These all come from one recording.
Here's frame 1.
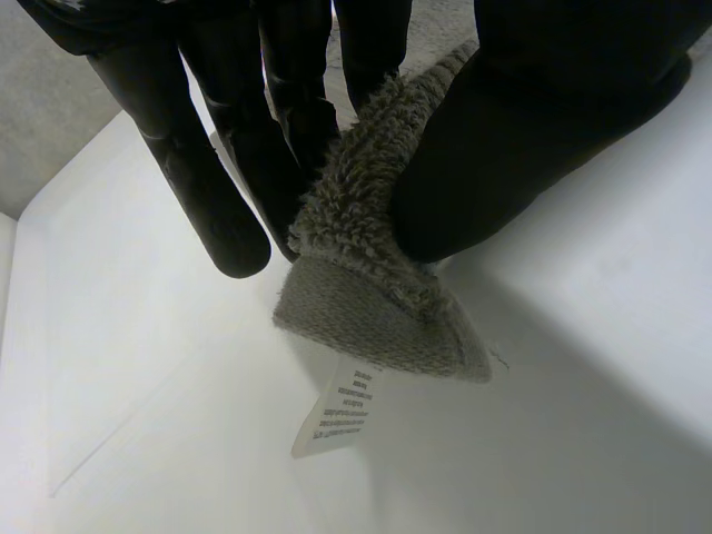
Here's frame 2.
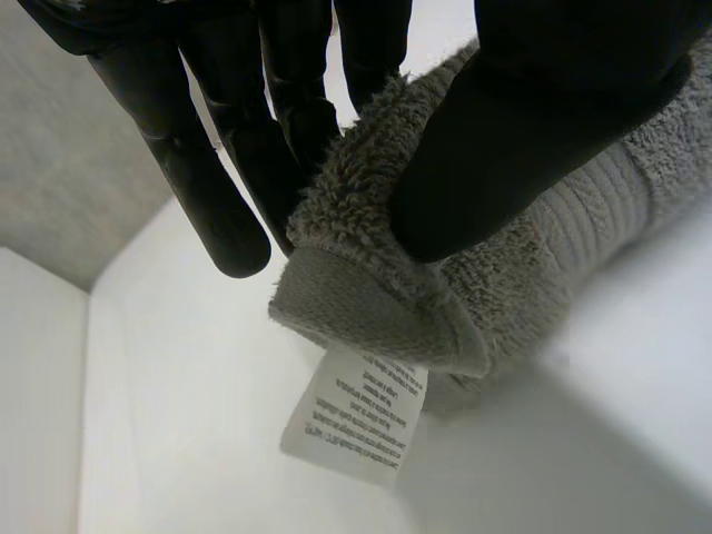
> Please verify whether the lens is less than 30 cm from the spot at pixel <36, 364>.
no
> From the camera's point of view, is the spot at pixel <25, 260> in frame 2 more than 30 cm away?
yes
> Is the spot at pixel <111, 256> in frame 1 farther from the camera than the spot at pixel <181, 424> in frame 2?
yes
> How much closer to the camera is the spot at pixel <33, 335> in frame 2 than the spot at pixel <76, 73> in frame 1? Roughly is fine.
11 cm
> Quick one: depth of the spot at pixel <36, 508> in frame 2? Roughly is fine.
approx. 32 cm
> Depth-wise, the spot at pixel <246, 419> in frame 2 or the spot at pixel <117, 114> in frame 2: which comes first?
the spot at pixel <246, 419> in frame 2
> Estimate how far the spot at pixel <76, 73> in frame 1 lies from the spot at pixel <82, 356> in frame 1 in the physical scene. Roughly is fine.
approx. 46 cm
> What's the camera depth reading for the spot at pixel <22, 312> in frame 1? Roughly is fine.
approx. 42 cm
